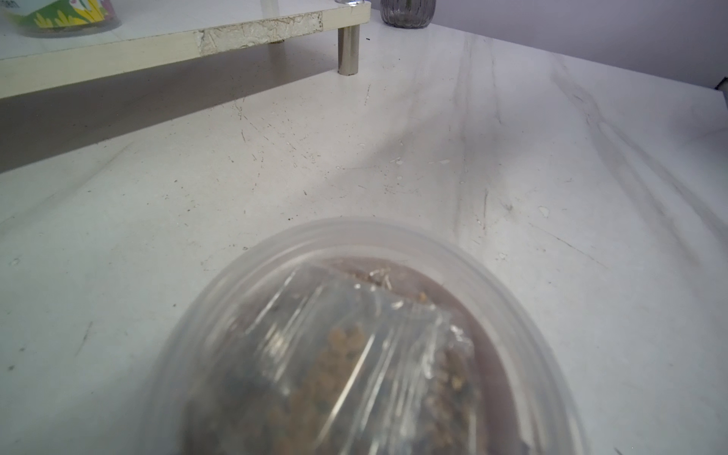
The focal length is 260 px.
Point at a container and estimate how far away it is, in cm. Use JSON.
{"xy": [443, 389], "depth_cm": 7.8}
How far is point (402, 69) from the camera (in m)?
0.34
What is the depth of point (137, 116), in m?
0.22
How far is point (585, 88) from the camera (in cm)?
31.8
